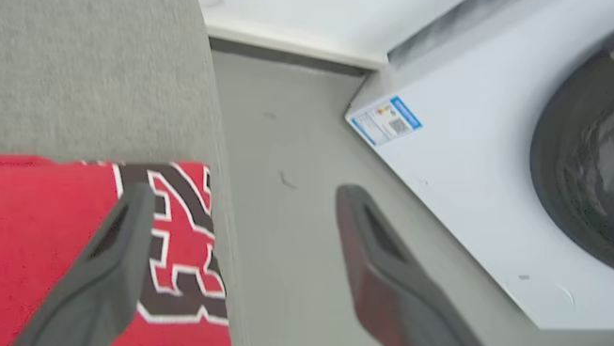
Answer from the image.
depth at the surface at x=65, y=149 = 233mm
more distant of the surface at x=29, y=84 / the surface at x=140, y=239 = the surface at x=29, y=84
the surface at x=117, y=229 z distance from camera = 88mm
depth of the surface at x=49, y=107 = 235mm
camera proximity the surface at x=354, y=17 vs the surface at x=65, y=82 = the surface at x=65, y=82
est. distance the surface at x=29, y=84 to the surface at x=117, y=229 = 193mm
